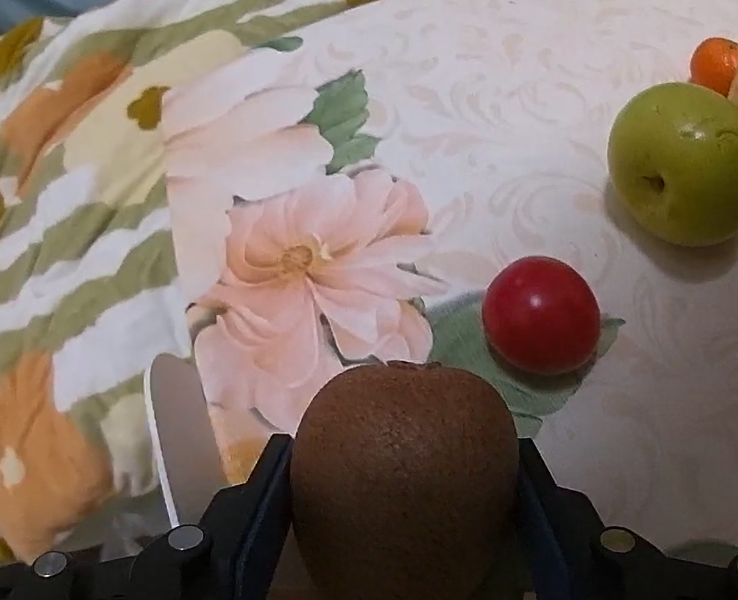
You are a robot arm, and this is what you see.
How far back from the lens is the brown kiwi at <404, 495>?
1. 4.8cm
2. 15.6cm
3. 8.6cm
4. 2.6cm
3

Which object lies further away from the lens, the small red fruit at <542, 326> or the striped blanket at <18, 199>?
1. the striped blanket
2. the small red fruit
1

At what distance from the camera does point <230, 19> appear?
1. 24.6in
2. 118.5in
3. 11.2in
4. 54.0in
1

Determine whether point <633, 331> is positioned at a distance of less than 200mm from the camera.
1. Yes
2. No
1

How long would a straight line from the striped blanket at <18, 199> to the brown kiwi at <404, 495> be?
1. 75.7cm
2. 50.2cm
1

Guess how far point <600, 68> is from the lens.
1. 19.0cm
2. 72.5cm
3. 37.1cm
1

